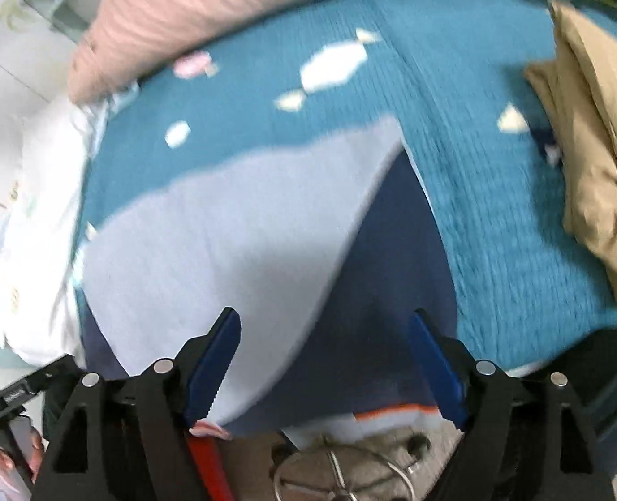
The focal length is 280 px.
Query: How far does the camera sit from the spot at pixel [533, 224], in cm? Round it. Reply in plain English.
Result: Depth: 21 cm.
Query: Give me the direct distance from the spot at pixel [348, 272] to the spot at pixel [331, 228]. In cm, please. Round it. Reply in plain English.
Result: My estimate is 5 cm.
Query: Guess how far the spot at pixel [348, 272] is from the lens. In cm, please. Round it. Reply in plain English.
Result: It's 26 cm away.
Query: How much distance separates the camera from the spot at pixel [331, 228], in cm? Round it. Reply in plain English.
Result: Maybe 28 cm.
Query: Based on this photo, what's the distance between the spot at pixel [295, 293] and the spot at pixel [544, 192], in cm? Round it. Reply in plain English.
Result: 30 cm
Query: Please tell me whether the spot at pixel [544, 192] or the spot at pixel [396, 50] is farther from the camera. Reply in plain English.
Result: The spot at pixel [396, 50] is farther.
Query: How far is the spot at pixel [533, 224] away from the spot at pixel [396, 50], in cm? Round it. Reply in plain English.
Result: 29 cm
